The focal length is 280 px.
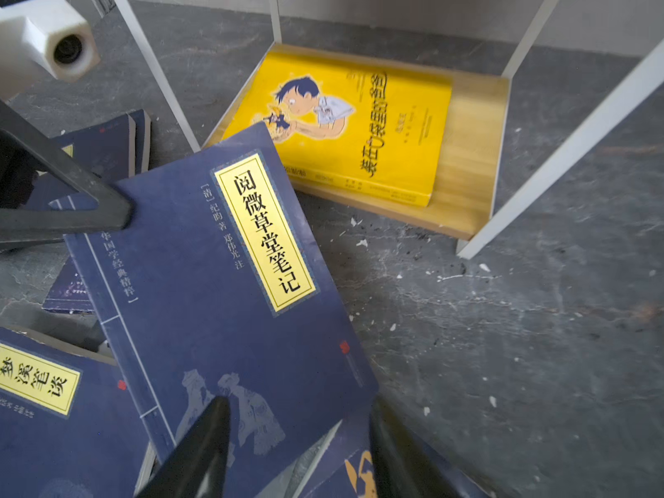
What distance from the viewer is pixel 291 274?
179 millimetres

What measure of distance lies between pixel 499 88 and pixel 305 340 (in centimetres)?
32.1

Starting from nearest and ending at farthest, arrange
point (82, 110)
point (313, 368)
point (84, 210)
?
point (84, 210)
point (313, 368)
point (82, 110)

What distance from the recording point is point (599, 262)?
0.919 ft

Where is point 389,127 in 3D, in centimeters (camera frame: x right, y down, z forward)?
(5.3, -11.0, 27.9)

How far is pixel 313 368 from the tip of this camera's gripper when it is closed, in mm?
83

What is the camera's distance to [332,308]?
186 mm

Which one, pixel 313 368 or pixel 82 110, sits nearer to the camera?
pixel 313 368

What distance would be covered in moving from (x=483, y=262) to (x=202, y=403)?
0.257 m

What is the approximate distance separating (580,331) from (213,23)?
635 millimetres

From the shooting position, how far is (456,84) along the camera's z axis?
31.9cm

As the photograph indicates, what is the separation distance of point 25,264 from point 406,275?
0.409 meters

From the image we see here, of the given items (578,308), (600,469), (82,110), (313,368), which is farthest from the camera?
(82,110)

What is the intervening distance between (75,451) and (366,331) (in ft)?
0.780

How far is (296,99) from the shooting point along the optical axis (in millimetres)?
298

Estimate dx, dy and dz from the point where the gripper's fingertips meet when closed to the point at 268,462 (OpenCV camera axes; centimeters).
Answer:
(-2.7, 6.3, 6.1)

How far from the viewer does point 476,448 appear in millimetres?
216

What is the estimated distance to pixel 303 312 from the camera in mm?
178

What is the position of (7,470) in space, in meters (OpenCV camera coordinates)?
(-0.244, 0.156, 0.183)

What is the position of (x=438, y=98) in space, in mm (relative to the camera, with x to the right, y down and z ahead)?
(103, -139, 288)

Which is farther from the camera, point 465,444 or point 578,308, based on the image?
point 578,308

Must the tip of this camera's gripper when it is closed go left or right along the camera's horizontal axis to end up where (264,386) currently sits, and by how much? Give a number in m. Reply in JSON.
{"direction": "left", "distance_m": 0.031}

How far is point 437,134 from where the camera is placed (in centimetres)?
27.0

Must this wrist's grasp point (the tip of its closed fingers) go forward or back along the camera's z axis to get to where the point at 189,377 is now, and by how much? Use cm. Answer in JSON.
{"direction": "forward", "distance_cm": 5.3}

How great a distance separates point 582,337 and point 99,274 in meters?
0.351

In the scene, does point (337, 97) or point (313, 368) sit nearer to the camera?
point (313, 368)

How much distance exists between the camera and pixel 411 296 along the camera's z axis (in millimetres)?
263
